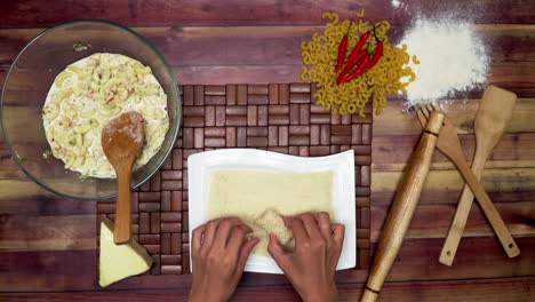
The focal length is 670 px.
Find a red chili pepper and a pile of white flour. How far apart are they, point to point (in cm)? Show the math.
Red chili pepper: pixel (342, 50), depth ≈ 106.3 cm
Pile of white flour: pixel (444, 58), depth ≈ 109.1 cm
Offset in the image plane ≈ 16.9 cm
Depth offset = 109.1 − 106.3 = 2.8 cm
Straight-line distance = √(offset in the image plane² + depth offset²) = √(16.9² + 2.8²) = 17.1 cm
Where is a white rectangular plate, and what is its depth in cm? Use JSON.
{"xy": [277, 165], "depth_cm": 107.5}
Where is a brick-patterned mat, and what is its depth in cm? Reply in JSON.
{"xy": [244, 129], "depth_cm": 107.9}
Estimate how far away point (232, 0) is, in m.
1.081
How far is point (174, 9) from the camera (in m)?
1.081
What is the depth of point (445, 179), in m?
1.105
